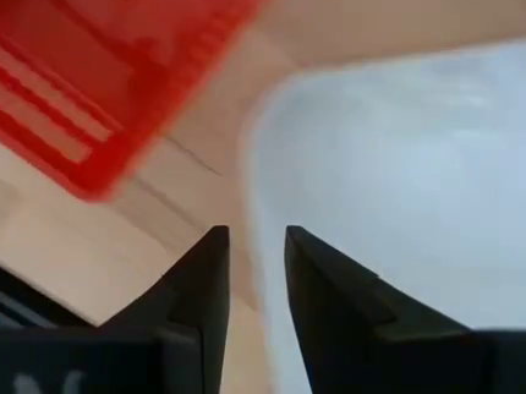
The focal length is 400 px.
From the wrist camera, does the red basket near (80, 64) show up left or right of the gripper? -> It's left for the red basket near (80, 64).
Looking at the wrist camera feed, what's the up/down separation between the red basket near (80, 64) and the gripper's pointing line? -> Moving 3.9 cm up aligns it.
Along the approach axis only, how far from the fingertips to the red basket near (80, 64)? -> The red basket near (80, 64): 9.7 cm.
